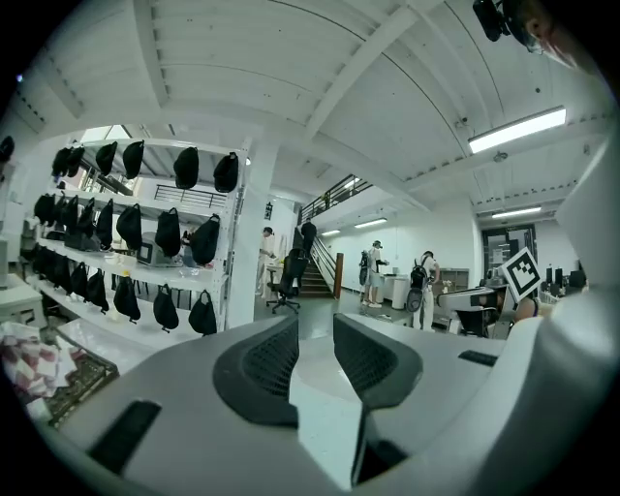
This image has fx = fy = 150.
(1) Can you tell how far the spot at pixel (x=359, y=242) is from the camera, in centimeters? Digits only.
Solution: 487.0
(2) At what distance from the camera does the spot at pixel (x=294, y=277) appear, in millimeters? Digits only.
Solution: 2421
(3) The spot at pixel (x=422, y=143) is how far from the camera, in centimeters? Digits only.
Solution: 143.8
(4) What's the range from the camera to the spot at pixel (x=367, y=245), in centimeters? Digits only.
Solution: 457.5
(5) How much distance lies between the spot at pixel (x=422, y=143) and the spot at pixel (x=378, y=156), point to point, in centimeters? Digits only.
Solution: 66.6
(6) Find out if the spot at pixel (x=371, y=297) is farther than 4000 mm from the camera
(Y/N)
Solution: N.
